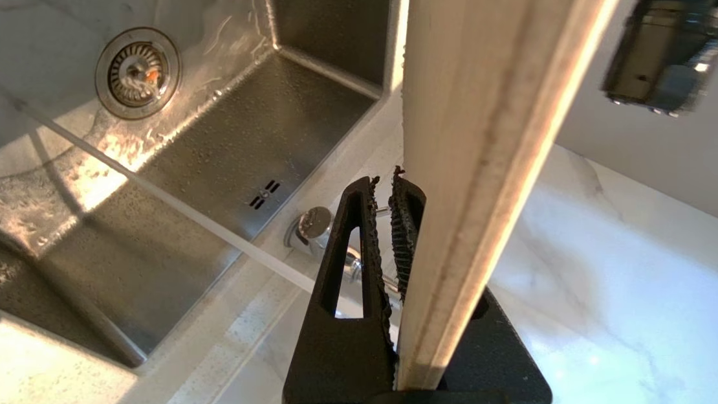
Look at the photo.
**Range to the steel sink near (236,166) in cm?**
57.9 cm.

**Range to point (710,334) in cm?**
58.7 cm.

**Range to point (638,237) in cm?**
66.7 cm.

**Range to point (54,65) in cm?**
41.2 cm.

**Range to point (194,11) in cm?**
52.8 cm.

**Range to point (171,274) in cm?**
49.8 cm.

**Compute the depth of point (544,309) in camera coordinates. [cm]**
60.0 cm.

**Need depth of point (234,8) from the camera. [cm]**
58.1 cm.

